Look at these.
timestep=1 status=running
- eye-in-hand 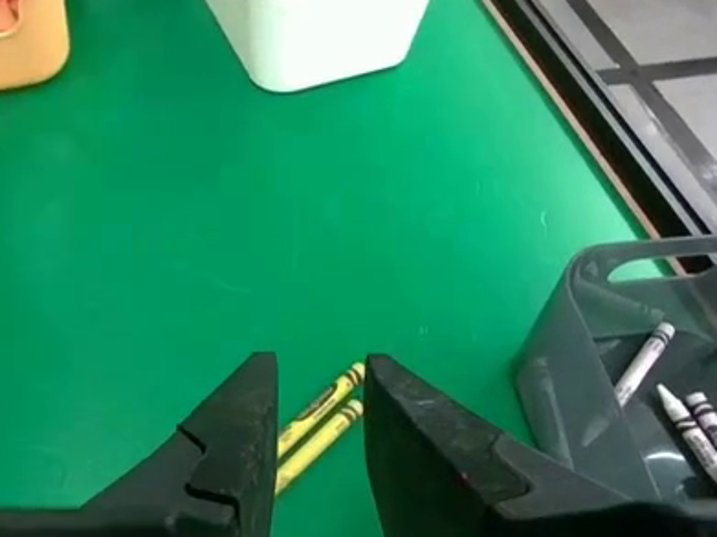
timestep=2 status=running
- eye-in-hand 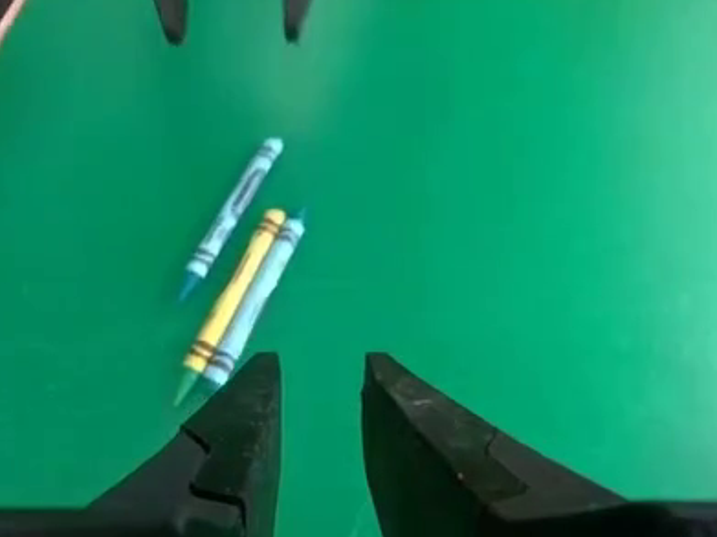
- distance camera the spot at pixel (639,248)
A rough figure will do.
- The camera is 28 centimeters from the spot at pixel (639,248).
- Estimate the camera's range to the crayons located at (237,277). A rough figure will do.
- Looks like 23 centimeters.
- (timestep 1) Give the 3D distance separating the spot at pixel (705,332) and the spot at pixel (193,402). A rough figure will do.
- 27 centimeters
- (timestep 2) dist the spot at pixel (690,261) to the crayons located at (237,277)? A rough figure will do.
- I'd say 20 centimeters.
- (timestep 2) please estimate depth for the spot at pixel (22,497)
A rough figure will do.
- Roughly 17 centimeters from the viewpoint.
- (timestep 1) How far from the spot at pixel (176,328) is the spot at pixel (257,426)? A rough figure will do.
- I get 25 centimeters.
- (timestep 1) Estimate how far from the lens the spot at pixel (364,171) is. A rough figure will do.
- The spot at pixel (364,171) sits about 39 centimeters away.
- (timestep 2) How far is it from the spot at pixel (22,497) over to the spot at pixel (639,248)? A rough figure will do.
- About 27 centimeters apart.
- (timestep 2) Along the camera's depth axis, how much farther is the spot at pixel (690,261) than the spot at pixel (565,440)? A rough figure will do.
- Depth difference is 6 centimeters.
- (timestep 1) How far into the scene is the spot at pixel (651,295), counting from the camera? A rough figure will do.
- Close to 32 centimeters.
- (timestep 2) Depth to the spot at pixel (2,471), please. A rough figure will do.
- Roughly 18 centimeters.
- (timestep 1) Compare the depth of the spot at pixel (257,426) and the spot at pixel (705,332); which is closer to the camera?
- Should be the spot at pixel (257,426).
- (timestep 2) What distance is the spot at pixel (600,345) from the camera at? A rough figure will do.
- Its depth is about 25 centimeters.
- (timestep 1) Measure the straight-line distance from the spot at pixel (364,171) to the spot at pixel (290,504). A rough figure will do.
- I'd say 21 centimeters.
